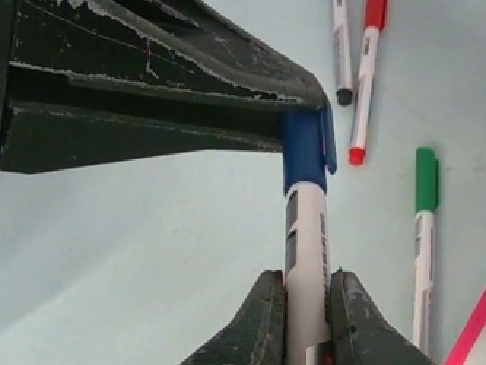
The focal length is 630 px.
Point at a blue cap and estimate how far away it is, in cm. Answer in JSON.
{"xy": [310, 154], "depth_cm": 16.7}
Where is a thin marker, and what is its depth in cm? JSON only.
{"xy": [425, 159], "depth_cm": 36.4}
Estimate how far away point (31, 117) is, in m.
0.147
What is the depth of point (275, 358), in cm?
9.5
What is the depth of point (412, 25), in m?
0.421
